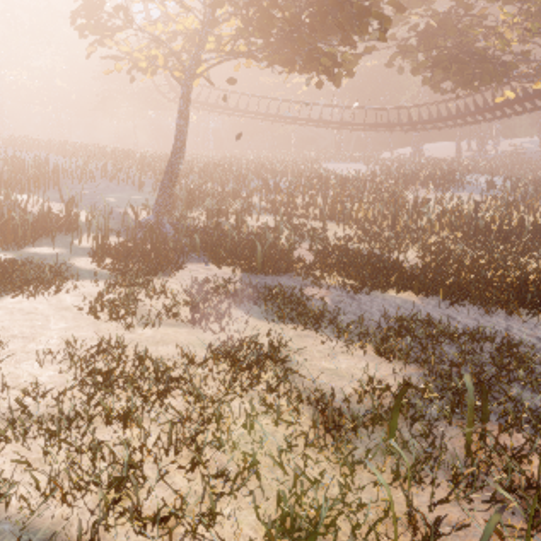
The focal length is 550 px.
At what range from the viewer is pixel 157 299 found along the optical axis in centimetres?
1157

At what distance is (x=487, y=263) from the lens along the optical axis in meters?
17.5

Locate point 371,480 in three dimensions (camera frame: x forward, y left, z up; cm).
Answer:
(637, -97, -215)

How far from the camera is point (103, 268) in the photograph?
13.1 m

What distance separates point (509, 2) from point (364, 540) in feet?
100

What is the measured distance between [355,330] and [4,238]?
31.5ft

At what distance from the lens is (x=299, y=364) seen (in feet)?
30.2

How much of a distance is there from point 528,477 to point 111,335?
20.3ft

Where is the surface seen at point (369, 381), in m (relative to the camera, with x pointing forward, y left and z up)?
(8.52, -1.32, -1.53)

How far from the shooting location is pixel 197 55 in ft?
57.0

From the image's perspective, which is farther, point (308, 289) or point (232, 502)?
point (308, 289)

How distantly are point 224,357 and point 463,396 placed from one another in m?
3.39

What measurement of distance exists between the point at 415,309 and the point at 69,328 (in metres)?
7.35

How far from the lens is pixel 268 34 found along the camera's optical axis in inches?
607

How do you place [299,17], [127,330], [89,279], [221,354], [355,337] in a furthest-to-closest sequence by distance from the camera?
[299,17] → [89,279] → [355,337] → [127,330] → [221,354]

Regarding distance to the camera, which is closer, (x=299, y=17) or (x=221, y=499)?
(x=221, y=499)

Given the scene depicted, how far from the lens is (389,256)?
17345 millimetres

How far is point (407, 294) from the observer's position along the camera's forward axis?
45.8ft

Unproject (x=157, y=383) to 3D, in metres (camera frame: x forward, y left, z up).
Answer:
(7.47, 1.56, -1.50)

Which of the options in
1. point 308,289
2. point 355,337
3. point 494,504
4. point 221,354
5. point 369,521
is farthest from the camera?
point 308,289

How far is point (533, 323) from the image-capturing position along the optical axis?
1247 cm

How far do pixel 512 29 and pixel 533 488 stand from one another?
2930 centimetres

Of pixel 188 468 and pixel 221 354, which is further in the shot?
pixel 221 354
